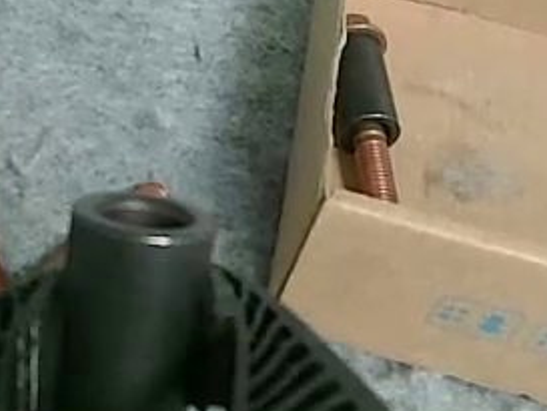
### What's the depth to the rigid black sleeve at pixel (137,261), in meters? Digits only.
0.114

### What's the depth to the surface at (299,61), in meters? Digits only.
0.288

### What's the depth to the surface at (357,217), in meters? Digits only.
0.187

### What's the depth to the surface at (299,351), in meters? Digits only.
0.111

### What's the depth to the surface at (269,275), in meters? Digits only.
0.234

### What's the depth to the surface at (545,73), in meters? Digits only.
0.312

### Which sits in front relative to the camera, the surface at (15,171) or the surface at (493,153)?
surface at (15,171)

